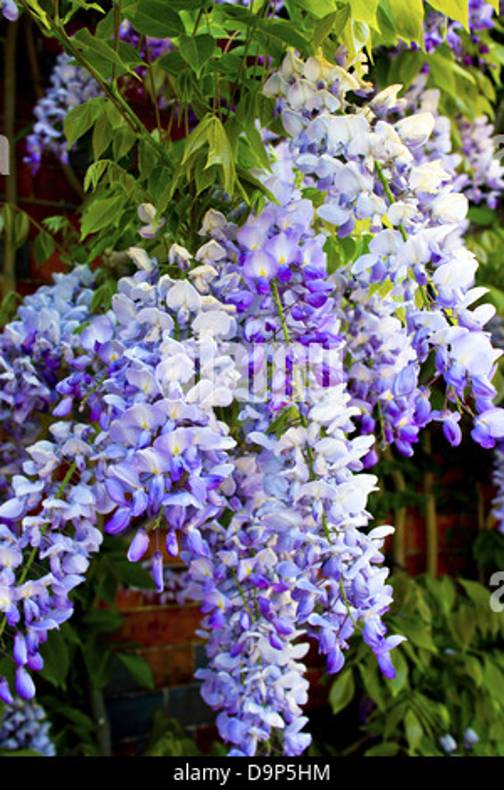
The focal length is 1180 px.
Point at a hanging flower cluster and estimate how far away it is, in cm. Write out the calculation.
Location: (78, 94)
Edge pixels: (26, 145), (150, 37)
Apparent size = √((150 - 26)² + (145 - 37)²) = 164 px
Physical size ≈ 18.6 cm
Depth = focal length × physical size / apparent size = 1180 × 18.6 / 164 = 133.8 cm
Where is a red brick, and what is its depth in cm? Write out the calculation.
Location: (160, 626)
Edge pixels: (118, 631), (199, 622)
Apparent size = √((199 - 118)² + (631 - 622)²) = 81 px
Physical size ≈ 10.8 cm
Depth = focal length × physical size / apparent size = 1180 × 10.8 / 81 = 157.3 cm
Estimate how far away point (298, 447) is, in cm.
89.1
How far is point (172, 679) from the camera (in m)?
1.57
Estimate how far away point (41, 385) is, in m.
1.03
